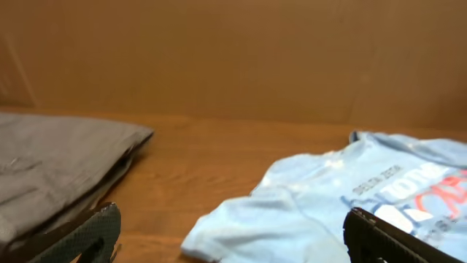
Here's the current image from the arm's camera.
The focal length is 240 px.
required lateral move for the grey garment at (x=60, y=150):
left
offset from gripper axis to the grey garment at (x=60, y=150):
left by 23.5 centimeters / down by 9.0 centimeters
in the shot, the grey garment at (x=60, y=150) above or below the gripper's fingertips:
above
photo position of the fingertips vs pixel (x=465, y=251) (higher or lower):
higher
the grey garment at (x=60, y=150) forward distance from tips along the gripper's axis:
20.3 centimeters
